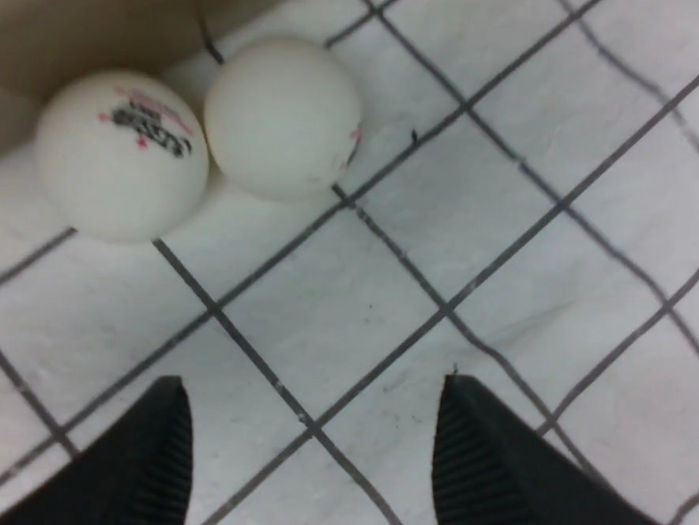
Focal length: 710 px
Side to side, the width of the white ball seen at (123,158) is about 36 mm.
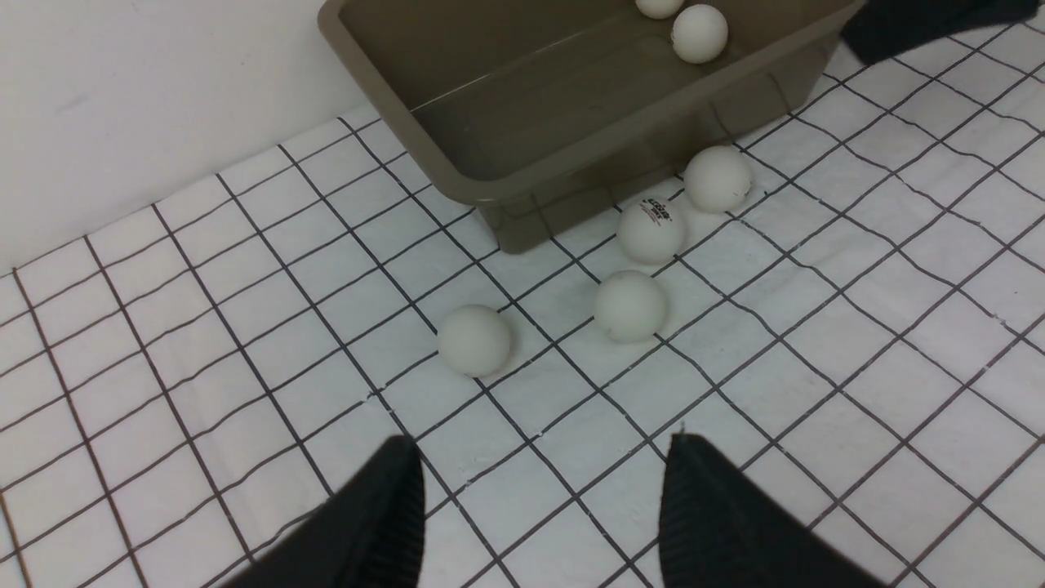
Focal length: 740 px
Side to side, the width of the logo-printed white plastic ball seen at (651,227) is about 40 mm.
